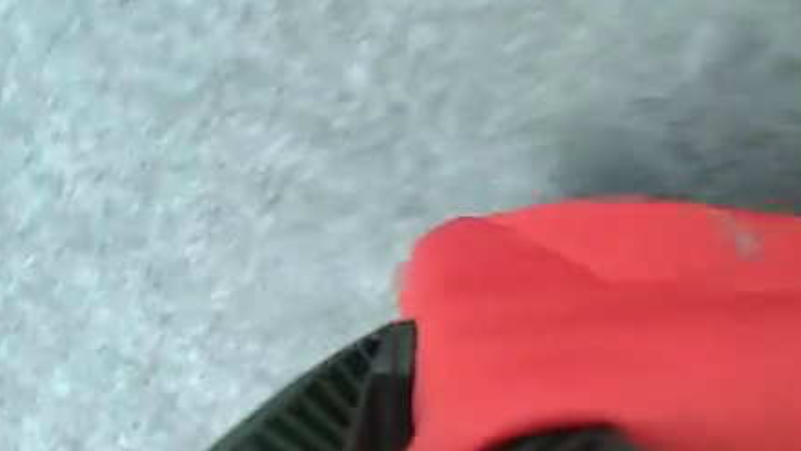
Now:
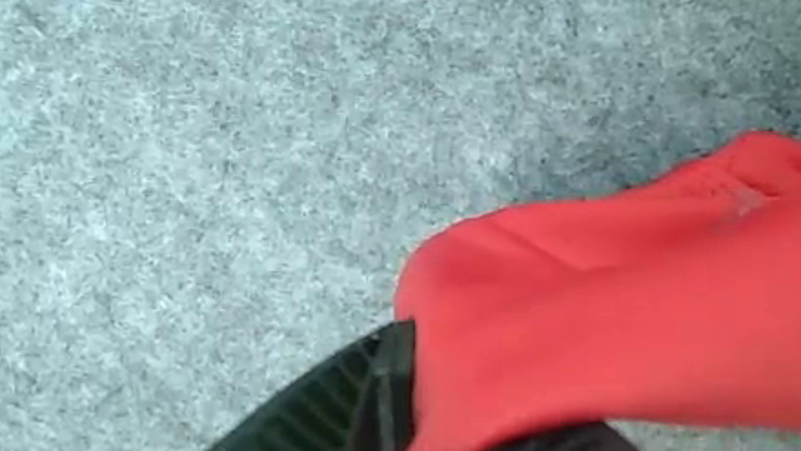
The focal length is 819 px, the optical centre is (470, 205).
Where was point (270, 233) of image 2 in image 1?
[203, 372]
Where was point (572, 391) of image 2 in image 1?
moved
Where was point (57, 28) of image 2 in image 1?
[11, 224]
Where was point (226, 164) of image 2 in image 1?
[160, 318]
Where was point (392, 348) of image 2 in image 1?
on the gripper
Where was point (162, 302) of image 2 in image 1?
[120, 444]
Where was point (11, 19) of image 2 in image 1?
out of view
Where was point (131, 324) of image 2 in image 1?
out of view
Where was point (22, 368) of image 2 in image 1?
out of view
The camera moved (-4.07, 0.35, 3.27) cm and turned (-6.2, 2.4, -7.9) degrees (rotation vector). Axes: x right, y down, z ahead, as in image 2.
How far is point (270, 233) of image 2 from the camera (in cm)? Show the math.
Match in image 1: (203, 372)
Lens distortion: small
Without the rotation = (203, 372) rotated by (6.2, -2.4, 7.9) degrees = (154, 243)
Parallax in x = 154 - 270 = -116 px
Pixels from centre = 154 - 470 = -316 px
Depth = (focal length · move right - pixels from centre · move ahead) / parallax = (819 · (-4.07) - (-316) · 3.27) / (-116) = (-3333.33 - (-1033.32)) / (-116) = -2300.01 / (-116) = 19.8 cm
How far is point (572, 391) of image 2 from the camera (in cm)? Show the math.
Match in image 1: it moved, so can't triangulate
Estimated depth ≈ 11.2 cm
